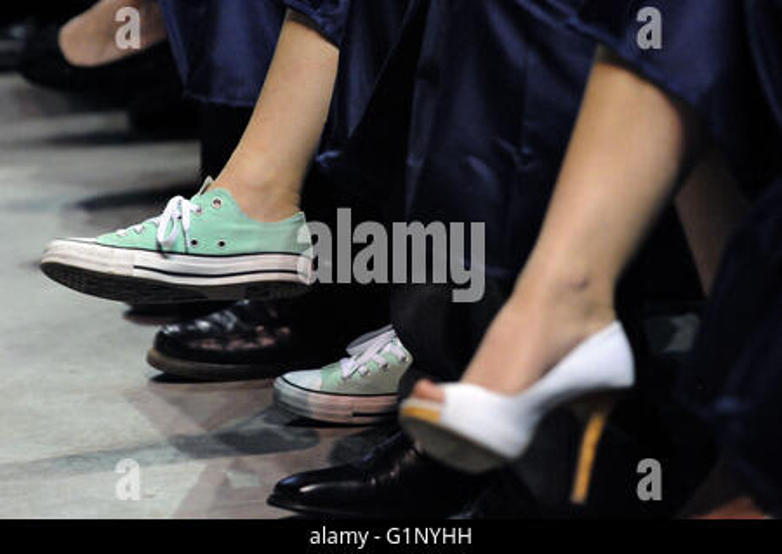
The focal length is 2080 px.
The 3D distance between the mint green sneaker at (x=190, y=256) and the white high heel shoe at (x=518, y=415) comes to 1.7 ft.
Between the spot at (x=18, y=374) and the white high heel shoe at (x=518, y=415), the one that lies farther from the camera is the spot at (x=18, y=374).
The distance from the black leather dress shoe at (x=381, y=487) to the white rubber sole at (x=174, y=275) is 1.1 ft.
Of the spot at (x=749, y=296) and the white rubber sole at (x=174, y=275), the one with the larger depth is the white rubber sole at (x=174, y=275).
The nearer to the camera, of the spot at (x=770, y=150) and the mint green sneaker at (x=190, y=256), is the spot at (x=770, y=150).
